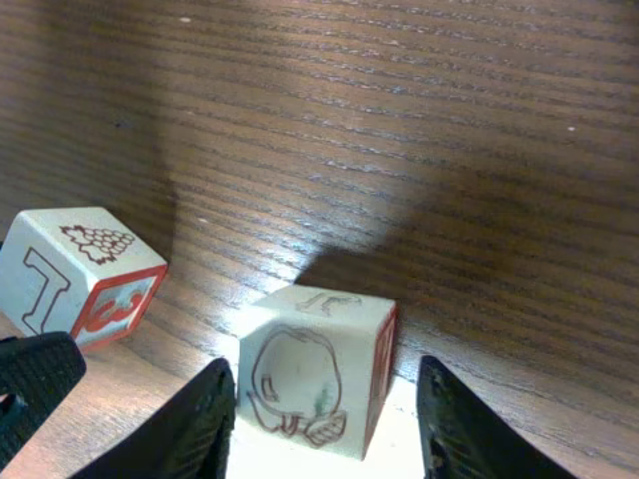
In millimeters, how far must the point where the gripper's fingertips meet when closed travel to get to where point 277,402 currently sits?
9

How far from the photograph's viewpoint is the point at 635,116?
94 millimetres

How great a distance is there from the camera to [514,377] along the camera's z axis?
10.7 centimetres

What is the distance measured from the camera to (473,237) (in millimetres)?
107

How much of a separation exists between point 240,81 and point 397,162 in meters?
0.050

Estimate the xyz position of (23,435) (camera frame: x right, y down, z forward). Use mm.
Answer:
(-70, 46, 100)

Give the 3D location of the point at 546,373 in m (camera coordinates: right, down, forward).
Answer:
(0.055, 0.033, 0.105)

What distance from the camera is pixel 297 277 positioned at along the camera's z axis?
0.122 meters

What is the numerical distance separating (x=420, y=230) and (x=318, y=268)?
2.9cm

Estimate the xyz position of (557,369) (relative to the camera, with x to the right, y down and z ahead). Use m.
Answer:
(0.058, 0.031, 0.104)

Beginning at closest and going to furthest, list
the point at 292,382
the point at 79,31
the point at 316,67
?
1. the point at 292,382
2. the point at 316,67
3. the point at 79,31

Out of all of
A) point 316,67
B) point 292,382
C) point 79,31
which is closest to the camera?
point 292,382

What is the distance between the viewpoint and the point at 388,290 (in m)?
0.115

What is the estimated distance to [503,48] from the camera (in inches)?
3.95

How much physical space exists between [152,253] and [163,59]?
0.059 metres

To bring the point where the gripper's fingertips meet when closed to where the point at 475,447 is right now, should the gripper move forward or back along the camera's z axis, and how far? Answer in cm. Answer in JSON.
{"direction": "back", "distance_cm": 3.2}

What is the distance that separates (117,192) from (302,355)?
87 millimetres

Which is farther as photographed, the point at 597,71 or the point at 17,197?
the point at 17,197

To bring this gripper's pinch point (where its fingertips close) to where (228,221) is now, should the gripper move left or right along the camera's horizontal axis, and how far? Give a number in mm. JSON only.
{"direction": "left", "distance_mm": 26}

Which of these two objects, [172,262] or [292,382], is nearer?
[292,382]

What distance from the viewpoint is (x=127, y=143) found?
135 millimetres

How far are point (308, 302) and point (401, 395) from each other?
4.0 centimetres

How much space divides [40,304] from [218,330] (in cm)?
4.8

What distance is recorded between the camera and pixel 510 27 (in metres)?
0.100

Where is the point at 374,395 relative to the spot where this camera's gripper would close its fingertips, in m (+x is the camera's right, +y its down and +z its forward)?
(0.013, 0.000, 0.001)

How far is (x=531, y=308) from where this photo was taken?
4.11 inches

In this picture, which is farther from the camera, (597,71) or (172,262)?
(172,262)
